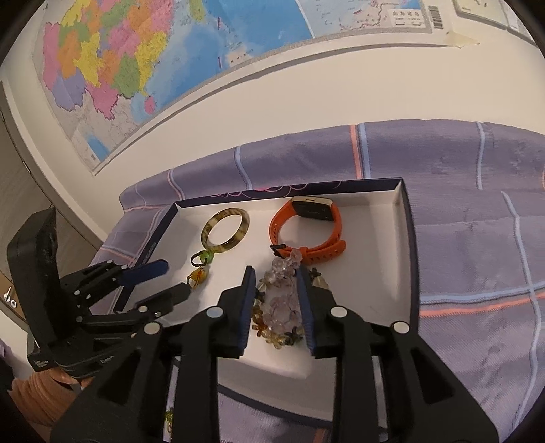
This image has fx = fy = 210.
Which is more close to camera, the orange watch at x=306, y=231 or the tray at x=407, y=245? tray
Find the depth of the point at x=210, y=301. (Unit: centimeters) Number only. 18.8
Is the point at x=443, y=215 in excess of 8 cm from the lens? Yes
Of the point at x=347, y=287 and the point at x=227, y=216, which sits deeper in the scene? point at x=227, y=216
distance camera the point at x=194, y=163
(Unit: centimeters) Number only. 34.4
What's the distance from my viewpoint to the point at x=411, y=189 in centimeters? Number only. 17.9
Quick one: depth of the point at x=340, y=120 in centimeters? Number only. 22.7
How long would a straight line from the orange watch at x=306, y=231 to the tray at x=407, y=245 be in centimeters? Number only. 9.4
